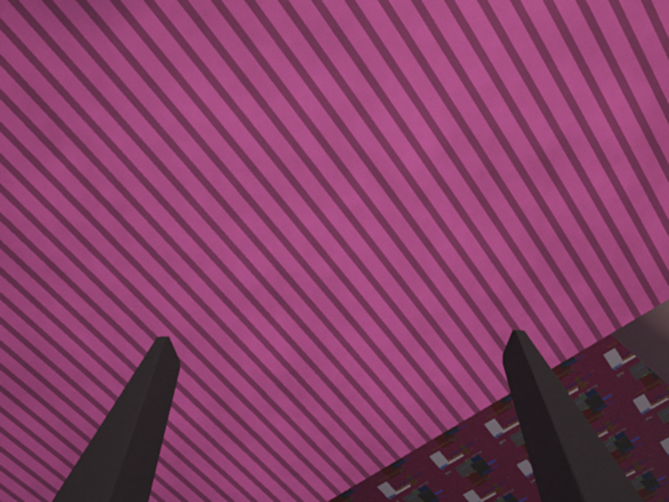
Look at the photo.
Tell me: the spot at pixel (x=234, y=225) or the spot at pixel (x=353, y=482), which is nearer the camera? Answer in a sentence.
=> It looks like the spot at pixel (x=234, y=225) is nearer.
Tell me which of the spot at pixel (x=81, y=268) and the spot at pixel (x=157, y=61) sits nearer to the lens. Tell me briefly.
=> Should be the spot at pixel (x=157, y=61).
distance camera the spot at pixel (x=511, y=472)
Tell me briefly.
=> 1.642m, roughly.
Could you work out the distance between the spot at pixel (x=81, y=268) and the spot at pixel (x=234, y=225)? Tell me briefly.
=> About 0.122m.
